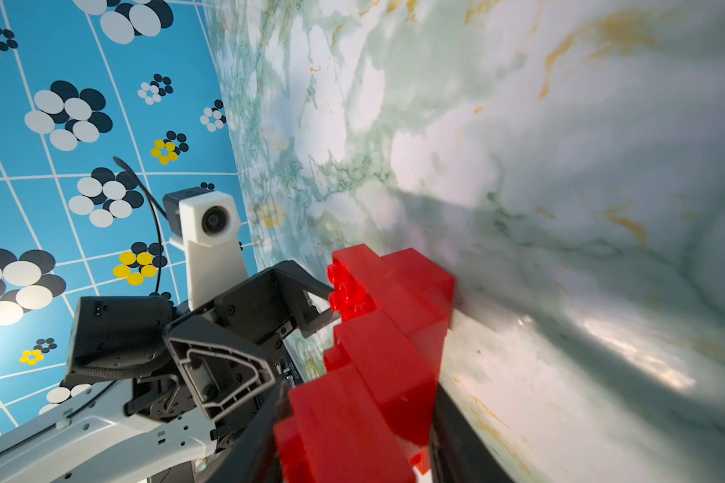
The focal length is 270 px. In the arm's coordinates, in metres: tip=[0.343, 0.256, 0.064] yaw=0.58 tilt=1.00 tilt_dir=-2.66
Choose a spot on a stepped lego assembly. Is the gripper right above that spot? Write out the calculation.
Stepped lego assembly: at (353, 435)
Spot straight below the gripper: (458, 334)
Offset right in the image ≈ 0.023 m (measured parallel to the ground, though from here the point appears left of the landing spot)
Offset up in the image ≈ 0.021 m (measured parallel to the ground, though from here the point appears below the landing spot)
Image right, in the arm's axes = (cos(yaw), sin(yaw)) = (cos(0.58), sin(0.58)) = (0.836, 0.548)
Image up, in the arm's axes = (-sin(yaw), cos(yaw)) = (-0.548, 0.836)
Move = offset right * image right + offset up * image up = 0.023 * (0.836, 0.548) + 0.021 * (-0.548, 0.836) = (0.008, 0.030) m
Target = tip + move = (0.343, 0.256) + (0.008, 0.030) = (0.351, 0.286) m
Distance to move = sqrt(0.008^2 + 0.030^2) = 0.031 m
Lined up (within 0.02 m)? 0.031 >= 0.02, so no
